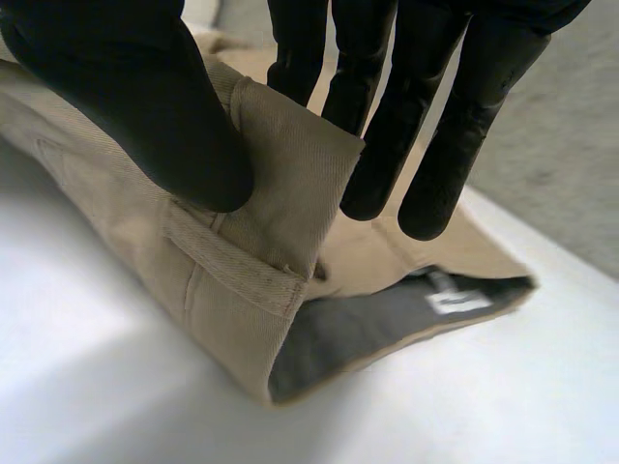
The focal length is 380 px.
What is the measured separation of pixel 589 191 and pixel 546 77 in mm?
182

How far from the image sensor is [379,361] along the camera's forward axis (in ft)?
0.663

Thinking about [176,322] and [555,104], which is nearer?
[176,322]

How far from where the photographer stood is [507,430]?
19.8 cm

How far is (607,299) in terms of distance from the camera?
0.461 meters

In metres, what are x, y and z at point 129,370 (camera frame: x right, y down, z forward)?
(-0.065, 0.052, 0.139)

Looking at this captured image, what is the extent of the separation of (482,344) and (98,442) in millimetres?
229

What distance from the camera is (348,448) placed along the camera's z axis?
0.152 meters

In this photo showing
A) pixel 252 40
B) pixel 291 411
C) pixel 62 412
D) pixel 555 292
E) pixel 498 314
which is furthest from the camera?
pixel 252 40

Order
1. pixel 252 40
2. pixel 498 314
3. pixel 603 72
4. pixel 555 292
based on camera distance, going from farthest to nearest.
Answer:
pixel 252 40 > pixel 603 72 > pixel 555 292 > pixel 498 314

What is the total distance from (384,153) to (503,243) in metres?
0.433

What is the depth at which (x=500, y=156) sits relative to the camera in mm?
622

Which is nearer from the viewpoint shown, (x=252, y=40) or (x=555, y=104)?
(x=555, y=104)

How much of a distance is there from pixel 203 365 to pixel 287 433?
0.042 meters

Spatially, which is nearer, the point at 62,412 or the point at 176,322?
the point at 62,412

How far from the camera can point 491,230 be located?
51.7 cm

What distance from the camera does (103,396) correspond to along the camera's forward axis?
0.129 m

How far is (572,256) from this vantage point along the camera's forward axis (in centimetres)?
57.6

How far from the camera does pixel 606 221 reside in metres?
0.558

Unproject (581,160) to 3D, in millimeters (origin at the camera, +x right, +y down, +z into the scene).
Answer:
(410, -101, 561)

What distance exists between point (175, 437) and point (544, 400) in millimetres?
221

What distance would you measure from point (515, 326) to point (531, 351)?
0.082 ft

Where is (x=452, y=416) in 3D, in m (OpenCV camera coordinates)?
(0.074, 0.094, 0.190)
